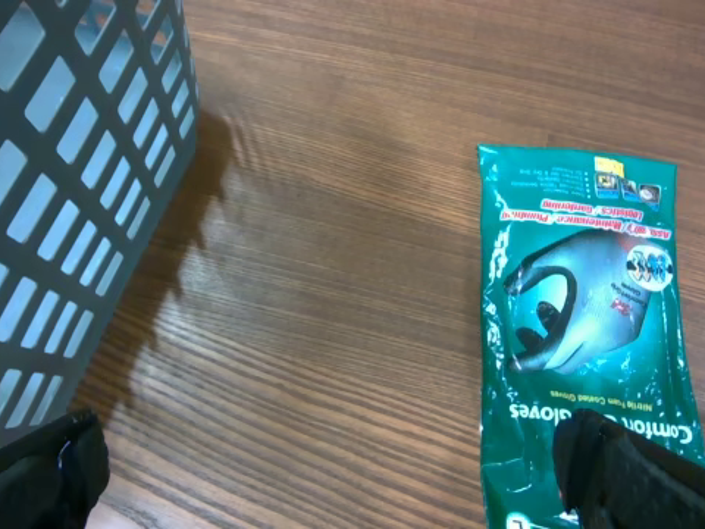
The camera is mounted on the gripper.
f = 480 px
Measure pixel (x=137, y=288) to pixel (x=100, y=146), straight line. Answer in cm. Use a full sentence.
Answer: Pixel (x=100, y=146) lies at a distance from pixel (x=137, y=288) of about 13.1 cm.
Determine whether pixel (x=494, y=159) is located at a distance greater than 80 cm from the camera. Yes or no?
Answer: No
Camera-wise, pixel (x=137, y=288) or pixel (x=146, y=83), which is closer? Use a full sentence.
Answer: Between pixel (x=146, y=83) and pixel (x=137, y=288), the nearer to the camera turns out to be pixel (x=146, y=83).
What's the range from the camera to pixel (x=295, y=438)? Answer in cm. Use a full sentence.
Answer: The depth of pixel (x=295, y=438) is 28.7 cm.
